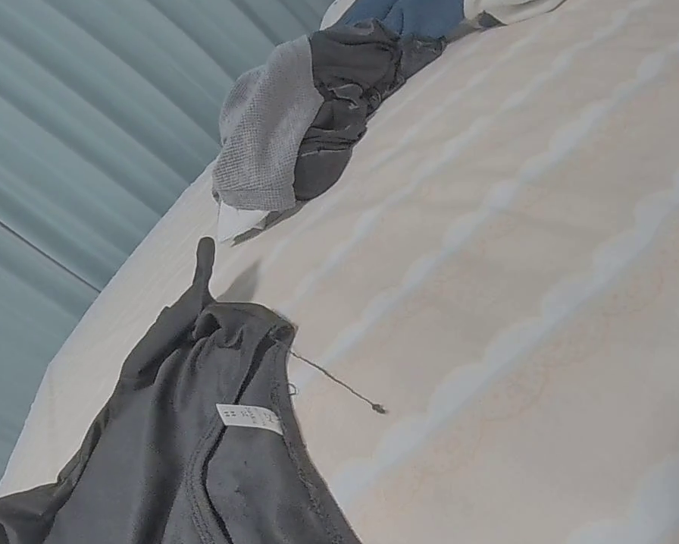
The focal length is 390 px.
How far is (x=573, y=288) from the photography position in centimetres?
14.1

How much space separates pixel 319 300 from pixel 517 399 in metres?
0.15

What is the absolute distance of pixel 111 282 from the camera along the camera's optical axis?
3.938 feet

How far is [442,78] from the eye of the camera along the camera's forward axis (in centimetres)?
39.2

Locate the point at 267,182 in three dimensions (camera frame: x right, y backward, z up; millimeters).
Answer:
(-64, -360, 82)

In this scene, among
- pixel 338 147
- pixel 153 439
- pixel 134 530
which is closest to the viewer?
pixel 134 530

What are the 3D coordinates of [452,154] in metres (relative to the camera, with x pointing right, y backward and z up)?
(0.076, -0.270, 0.081)

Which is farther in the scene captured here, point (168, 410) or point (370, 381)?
point (168, 410)

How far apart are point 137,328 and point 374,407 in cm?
47.8

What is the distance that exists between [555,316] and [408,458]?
0.08 metres

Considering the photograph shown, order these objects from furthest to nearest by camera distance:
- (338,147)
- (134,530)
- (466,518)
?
(338,147) → (134,530) → (466,518)

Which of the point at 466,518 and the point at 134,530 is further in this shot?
the point at 134,530

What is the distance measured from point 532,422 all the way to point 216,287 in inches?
13.21

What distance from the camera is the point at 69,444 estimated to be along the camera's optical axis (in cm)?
43.6

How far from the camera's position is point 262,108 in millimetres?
371

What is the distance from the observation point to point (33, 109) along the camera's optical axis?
4.027 feet

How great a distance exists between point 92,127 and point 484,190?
157.2 centimetres

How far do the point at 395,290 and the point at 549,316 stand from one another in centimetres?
8.5

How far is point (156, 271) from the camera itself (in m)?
0.70

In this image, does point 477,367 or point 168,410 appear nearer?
point 477,367

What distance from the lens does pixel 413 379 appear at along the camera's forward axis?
0.16 m

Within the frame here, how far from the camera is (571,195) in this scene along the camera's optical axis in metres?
0.18

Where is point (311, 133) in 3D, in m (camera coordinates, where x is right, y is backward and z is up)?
(-0.025, -0.389, 0.134)
